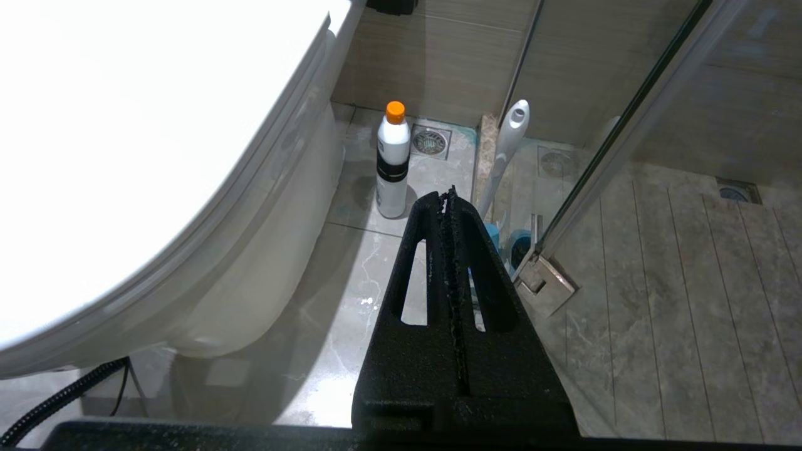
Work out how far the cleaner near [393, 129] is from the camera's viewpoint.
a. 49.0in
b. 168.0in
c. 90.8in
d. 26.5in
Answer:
d
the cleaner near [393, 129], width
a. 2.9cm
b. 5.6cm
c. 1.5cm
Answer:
b
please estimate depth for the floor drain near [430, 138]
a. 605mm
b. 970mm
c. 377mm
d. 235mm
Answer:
b
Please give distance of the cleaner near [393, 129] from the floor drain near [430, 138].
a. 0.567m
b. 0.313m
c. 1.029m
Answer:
b
